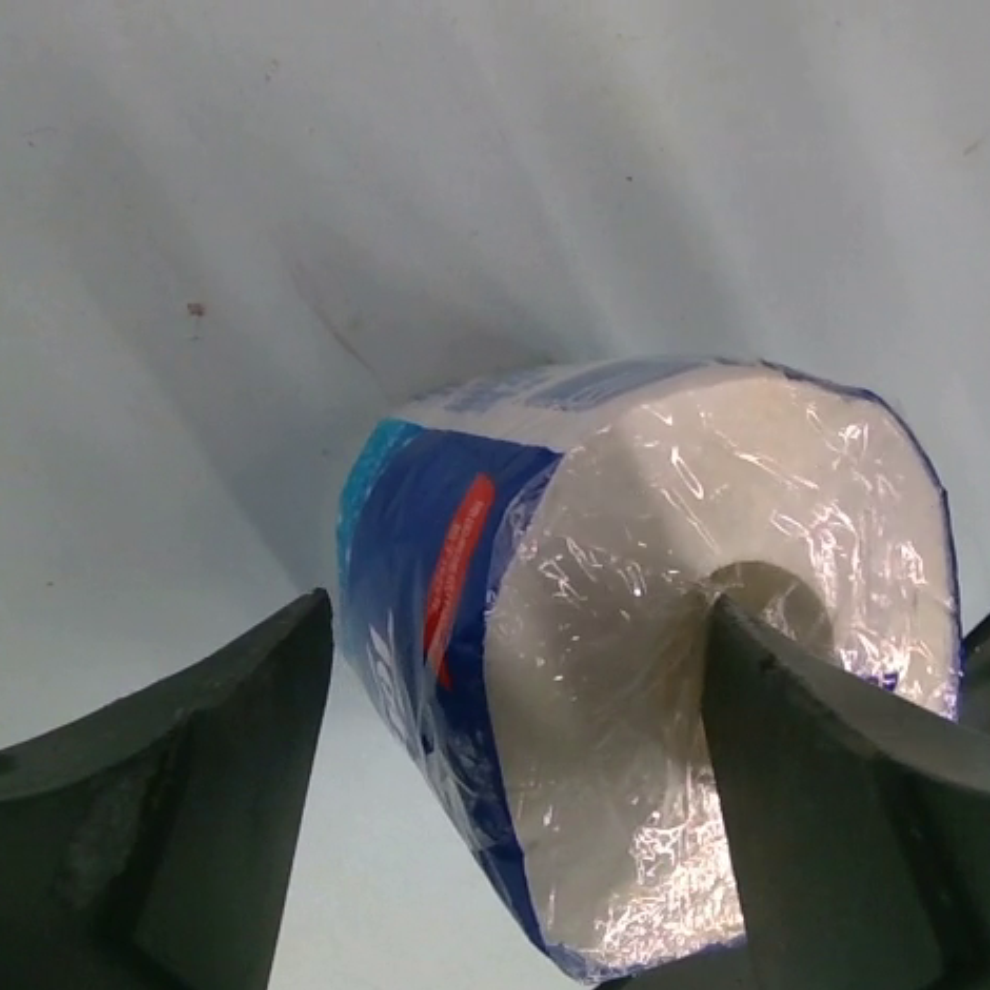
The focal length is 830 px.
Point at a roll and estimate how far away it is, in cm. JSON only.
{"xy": [546, 525], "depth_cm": 12.4}
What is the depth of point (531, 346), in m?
0.235
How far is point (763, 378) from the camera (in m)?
0.136
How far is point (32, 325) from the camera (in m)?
0.187
